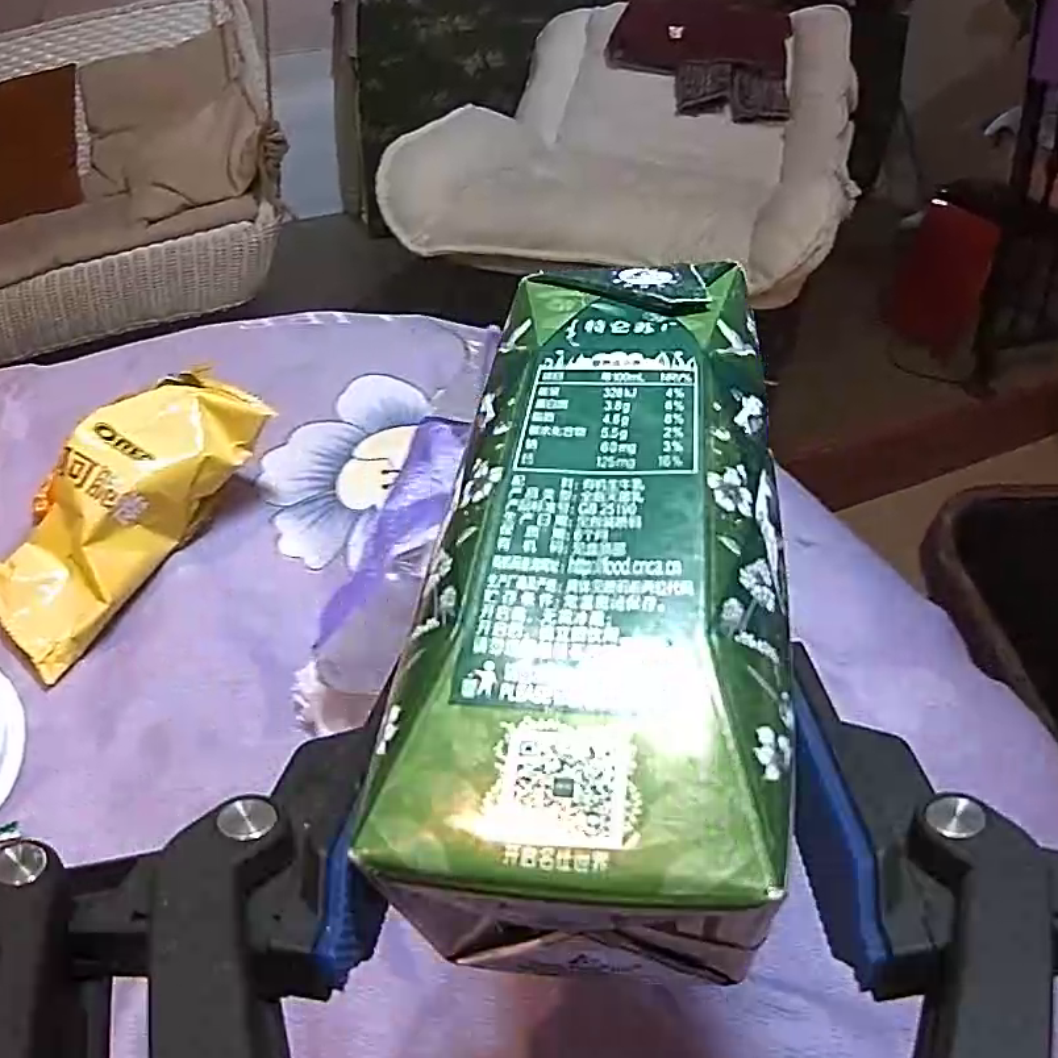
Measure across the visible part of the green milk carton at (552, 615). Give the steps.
Actual size ≈ 4.3 cm
Endpoints: (418, 611), (786, 624)
Apparent size = sqrt((786 - 418)^2 + (624 - 611)^2) = 368 px
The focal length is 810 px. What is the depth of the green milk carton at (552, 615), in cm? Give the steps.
Depth = focal length * actual size / apparent size = 810 * 4.3 / 368 = 9.5 cm
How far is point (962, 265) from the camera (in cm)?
153.9
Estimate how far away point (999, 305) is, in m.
1.44
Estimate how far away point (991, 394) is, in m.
1.52
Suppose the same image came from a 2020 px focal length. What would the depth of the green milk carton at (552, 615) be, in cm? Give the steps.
Depth = focal length * actual size / apparent size = 2020 * 4.3 / 368 = 23.6 cm
